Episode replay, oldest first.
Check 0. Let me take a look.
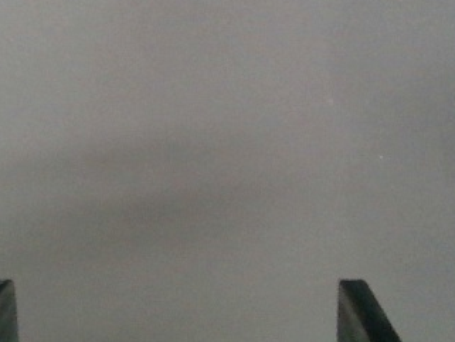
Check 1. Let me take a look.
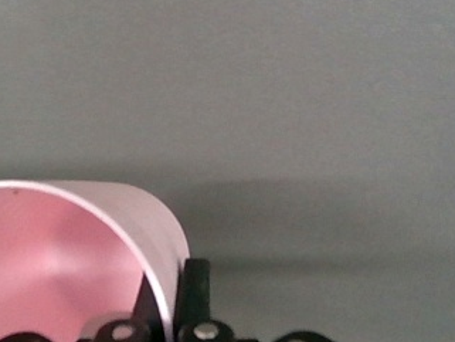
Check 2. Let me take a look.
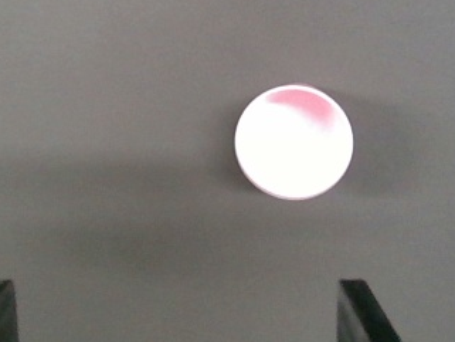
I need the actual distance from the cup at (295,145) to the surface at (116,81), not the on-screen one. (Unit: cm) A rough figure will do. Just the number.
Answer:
16
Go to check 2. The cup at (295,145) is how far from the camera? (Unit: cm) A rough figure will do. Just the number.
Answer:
39
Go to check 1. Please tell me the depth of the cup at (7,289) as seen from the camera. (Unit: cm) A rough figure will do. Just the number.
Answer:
19
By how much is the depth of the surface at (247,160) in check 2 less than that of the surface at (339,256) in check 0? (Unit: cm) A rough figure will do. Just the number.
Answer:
27
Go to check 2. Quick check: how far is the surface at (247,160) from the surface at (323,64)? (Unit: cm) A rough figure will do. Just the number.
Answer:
10
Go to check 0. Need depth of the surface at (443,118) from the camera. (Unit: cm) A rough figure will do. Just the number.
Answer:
60
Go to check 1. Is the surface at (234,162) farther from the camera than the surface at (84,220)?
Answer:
yes
